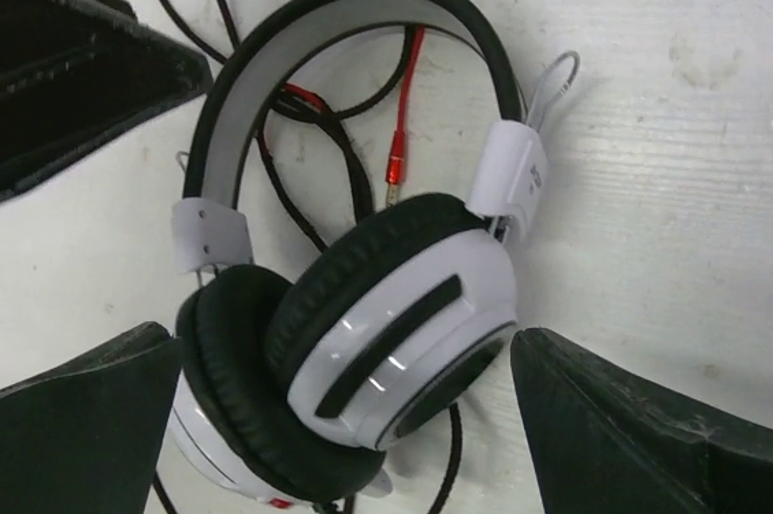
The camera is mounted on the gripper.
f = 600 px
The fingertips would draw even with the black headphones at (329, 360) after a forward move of 14 mm.
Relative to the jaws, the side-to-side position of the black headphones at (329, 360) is 5 mm left.
